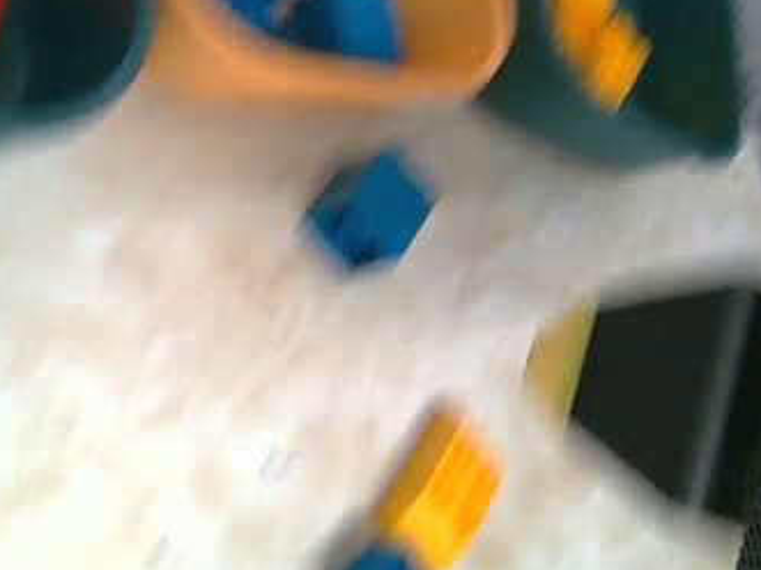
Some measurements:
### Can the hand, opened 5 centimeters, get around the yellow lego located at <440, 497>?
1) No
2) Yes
2

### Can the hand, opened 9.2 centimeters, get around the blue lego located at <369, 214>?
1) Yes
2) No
1

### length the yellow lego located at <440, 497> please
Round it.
5 centimeters

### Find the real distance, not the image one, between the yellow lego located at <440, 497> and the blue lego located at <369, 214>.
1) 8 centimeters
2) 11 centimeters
2

